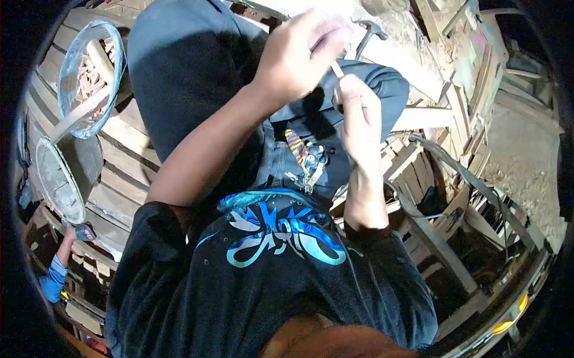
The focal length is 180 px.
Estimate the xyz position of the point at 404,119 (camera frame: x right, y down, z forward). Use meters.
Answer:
(0.513, -0.264, 0.709)

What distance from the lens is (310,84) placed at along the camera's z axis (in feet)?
0.58

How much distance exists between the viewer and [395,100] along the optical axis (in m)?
0.33

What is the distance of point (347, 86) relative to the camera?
0.18 m

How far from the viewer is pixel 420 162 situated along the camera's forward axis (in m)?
0.79

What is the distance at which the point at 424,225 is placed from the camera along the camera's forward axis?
531mm

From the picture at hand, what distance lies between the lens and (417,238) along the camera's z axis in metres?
1.03

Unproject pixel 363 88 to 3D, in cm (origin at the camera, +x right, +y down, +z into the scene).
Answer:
(8.0, -10.0, 18.3)

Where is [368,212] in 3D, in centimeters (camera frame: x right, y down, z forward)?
(13.0, 6.3, 29.4)

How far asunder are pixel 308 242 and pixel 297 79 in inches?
7.68

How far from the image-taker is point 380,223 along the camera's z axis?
1.015ft

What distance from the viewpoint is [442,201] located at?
1.01 metres

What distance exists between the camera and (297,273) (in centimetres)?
19.6
